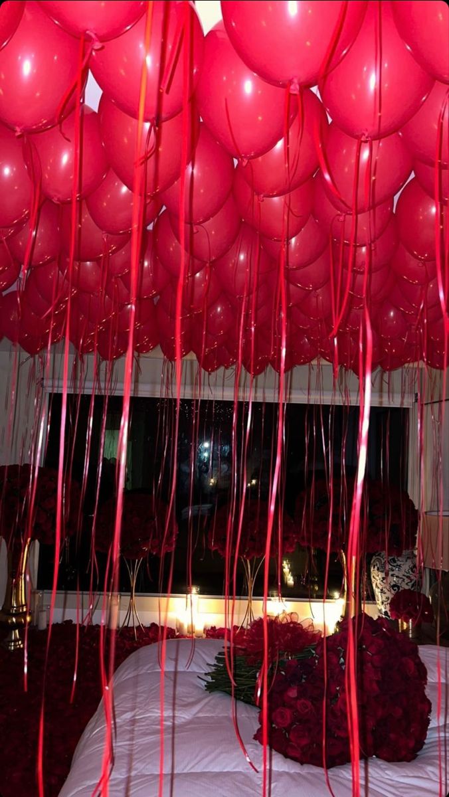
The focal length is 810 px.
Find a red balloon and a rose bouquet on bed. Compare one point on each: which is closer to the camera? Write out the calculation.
Red balloon: at (238, 100), depth ≈ 179.1 cm
Rose bouquet on bed: at (327, 691), depth ≈ 209.6 cm
Depths: 179.1 < 209.6
Answer: red balloon
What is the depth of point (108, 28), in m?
1.447
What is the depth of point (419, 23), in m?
1.531
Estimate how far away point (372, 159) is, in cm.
200.4
